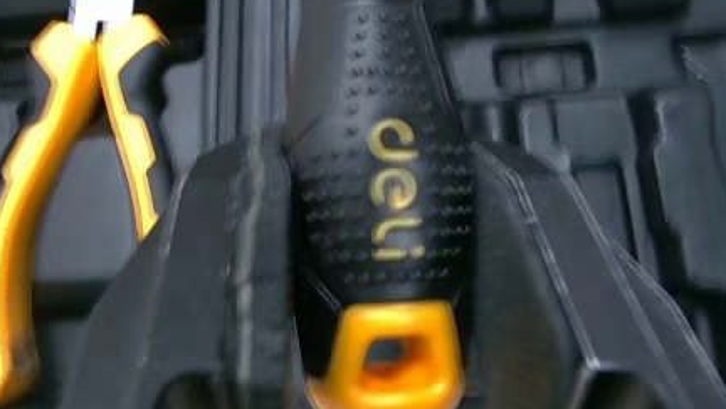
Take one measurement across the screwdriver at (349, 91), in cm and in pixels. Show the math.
True size ~ 2.0 cm
Opposite edges: (286, 96), (443, 84)
Size in the image = sqrt((443 - 286)**2 + (96 - 84)**2) = 157 px
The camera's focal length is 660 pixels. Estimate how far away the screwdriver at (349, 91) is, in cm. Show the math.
Distance = focal length * true size / size in the image = 660 * 2.0 / 157 = 8.4 cm
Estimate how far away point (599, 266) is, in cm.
6.4
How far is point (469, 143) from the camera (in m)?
0.086
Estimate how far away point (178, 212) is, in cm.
6.8
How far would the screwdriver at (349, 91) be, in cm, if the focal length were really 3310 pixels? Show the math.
Distance = focal length * true size / size in the image = 3310 * 2.0 / 157 = 42.2 cm
